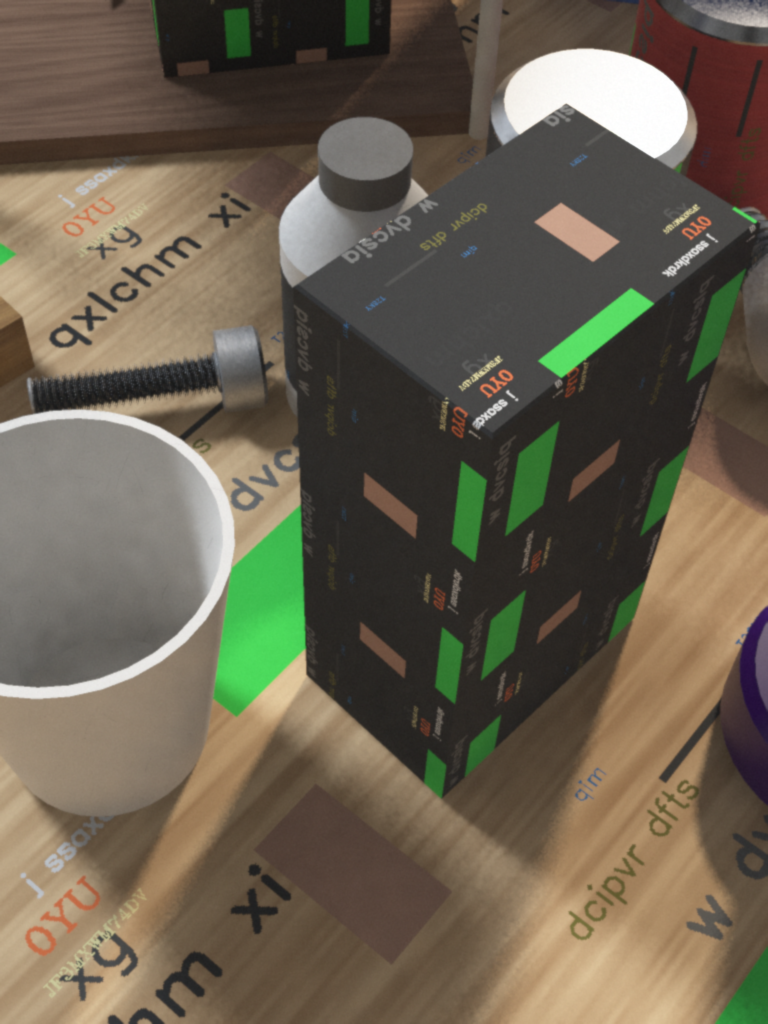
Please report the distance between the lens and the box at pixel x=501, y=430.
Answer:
About 30.3 cm.
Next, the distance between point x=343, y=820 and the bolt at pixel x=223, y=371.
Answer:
About 16.8 cm.
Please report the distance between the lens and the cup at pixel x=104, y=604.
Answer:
About 46.1 cm.
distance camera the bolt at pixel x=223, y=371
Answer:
About 51.3 cm.
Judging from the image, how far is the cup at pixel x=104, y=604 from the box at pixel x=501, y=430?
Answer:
About 20.1 cm.
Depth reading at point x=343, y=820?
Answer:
About 44.2 cm.
